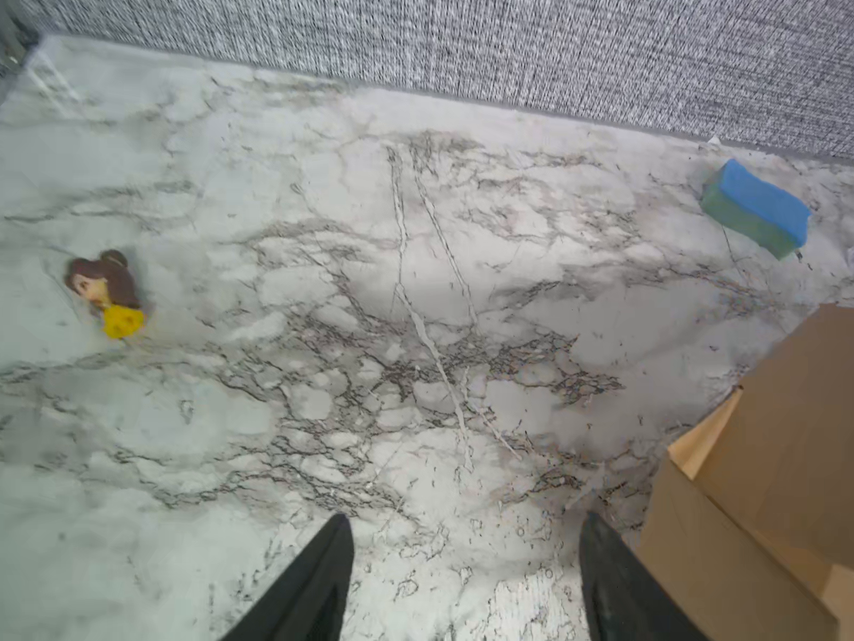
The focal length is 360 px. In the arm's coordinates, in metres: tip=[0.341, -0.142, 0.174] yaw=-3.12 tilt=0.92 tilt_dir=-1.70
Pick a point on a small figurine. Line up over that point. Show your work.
Small figurine: pixel (101, 281)
Going straight down, the gripper lands at: (412, 521)
Gap right in the image ≈ -0.220 m
Gap up in the image ≈ 0.140 m
Image right, in the arm's axes = (cos(yaw), sin(yaw)) = (cos(-3.12), sin(-3.12)) = (-1.000, -0.022)
Image up, in the arm's axes = (-sin(yaw), cos(yaw)) = (0.022, -1.000)
Move = gap right × image right + gap up × image up = -0.220 × (-1.000, -0.022) + 0.140 × (0.022, -1.000) = (0.223, -0.135) m
New position = tip + move = (0.341, -0.142) + (0.223, -0.135) = (0.564, -0.277) m
Distance to move = √(0.223² + (-0.135)²) = 0.261 m
Lined up before moving (within 0.02 m)? 0.261 ≥ 0.02, so no
